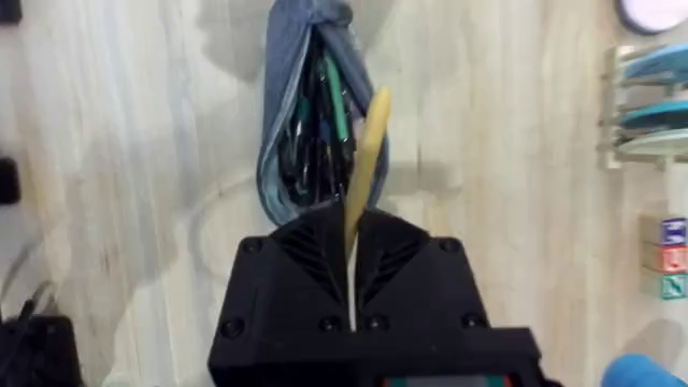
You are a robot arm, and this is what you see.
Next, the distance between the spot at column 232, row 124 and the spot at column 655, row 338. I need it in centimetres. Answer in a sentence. The straight-line distance between the spot at column 232, row 124 and the spot at column 655, row 338 is 53.4 cm.
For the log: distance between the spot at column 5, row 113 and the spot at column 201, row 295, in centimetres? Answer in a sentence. A straight line from the spot at column 5, row 113 to the spot at column 201, row 295 would be 26.1 cm long.
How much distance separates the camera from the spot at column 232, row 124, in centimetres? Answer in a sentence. The distance between the lens and the spot at column 232, row 124 is 40.0 cm.
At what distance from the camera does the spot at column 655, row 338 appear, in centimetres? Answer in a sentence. The spot at column 655, row 338 appears at a camera distance of 45.6 cm.
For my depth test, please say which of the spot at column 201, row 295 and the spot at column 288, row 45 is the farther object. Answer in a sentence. Of the pair the spot at column 201, row 295 and the spot at column 288, row 45, the one farther out is the spot at column 201, row 295.
